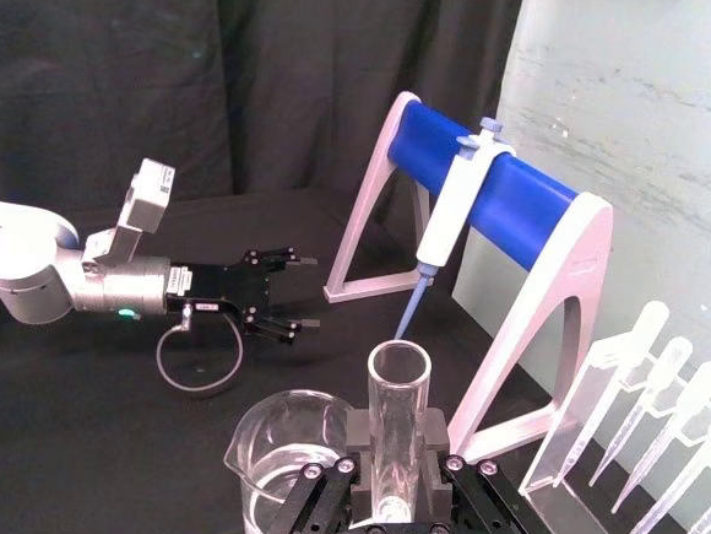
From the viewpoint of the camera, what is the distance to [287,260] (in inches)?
20.65

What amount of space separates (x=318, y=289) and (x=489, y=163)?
1.106ft

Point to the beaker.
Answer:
[255,451]

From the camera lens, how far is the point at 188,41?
0.72 m

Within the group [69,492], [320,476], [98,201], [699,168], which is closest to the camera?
[320,476]

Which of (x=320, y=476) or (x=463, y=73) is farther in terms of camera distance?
(x=463, y=73)

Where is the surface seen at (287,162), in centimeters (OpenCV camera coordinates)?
(-12.6, -19.4, 90.4)

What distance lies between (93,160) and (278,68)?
33.0cm

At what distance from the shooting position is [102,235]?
419 mm

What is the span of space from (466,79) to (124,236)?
68.5 centimetres

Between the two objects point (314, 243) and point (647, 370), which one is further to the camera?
point (314, 243)

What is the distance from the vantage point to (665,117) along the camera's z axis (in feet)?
2.20

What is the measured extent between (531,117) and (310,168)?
41.7cm

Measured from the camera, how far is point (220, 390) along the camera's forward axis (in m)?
0.51

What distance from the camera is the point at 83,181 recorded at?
2.539ft

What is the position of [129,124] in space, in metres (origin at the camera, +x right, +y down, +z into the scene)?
(-0.350, -0.220, 0.749)

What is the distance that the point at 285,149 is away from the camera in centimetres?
88.5

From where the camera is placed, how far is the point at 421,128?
0.52 metres
